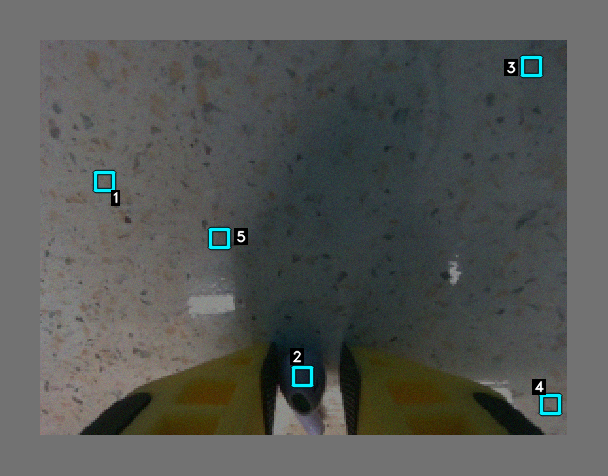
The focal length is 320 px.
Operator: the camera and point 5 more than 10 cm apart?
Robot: No.
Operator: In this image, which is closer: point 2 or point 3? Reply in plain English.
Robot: Point 3 is nearer.
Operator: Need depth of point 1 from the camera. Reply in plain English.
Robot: About 8.3 cm from the camera.
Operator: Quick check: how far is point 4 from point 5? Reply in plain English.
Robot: I'd say 10.0 cm.
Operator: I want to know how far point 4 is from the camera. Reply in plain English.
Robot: Approximately 8.7 cm.
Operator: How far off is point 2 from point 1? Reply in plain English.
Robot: 7.2 cm or so.
